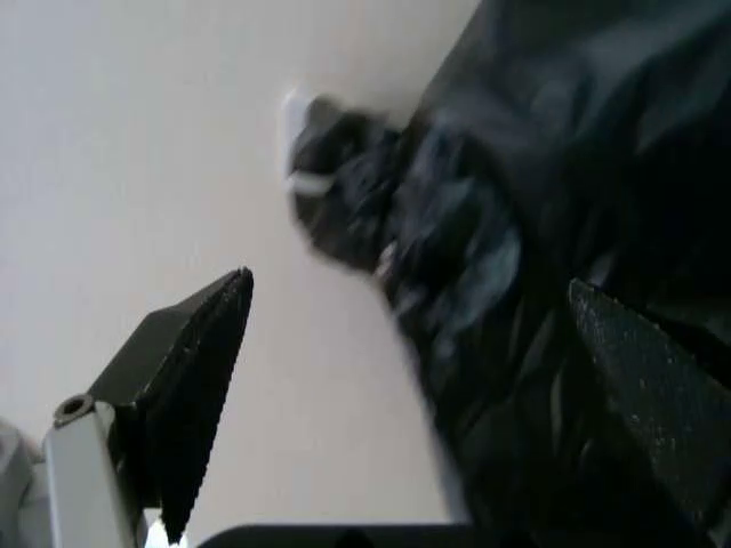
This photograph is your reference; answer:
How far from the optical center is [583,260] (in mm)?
144

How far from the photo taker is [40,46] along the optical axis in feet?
0.880

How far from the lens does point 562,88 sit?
4.91 inches

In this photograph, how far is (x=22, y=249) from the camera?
36.7cm

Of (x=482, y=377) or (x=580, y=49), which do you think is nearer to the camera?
(x=580, y=49)

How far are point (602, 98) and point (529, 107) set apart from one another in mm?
22

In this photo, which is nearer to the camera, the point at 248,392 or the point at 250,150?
the point at 250,150

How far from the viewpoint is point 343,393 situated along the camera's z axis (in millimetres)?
317

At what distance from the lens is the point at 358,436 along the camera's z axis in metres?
0.334

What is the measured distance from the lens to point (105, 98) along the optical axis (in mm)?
271

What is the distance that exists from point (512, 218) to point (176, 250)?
0.271 meters

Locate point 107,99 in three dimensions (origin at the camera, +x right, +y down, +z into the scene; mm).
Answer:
(-188, -99, 271)

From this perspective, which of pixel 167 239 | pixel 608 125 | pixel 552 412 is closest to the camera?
pixel 608 125

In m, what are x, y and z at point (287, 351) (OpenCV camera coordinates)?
(-0.064, 0.047, 0.318)

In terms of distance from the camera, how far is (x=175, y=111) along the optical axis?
0.837 ft

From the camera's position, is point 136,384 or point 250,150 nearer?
point 136,384

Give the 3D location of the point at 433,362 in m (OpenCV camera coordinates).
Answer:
(0.037, 0.033, 0.191)

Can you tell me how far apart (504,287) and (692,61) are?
0.080 metres

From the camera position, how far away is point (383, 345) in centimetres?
27.9

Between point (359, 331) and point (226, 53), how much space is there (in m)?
0.166

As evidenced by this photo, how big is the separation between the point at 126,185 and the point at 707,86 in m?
0.352

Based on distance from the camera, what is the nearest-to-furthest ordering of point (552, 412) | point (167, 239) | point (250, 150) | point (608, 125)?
point (608, 125)
point (552, 412)
point (250, 150)
point (167, 239)
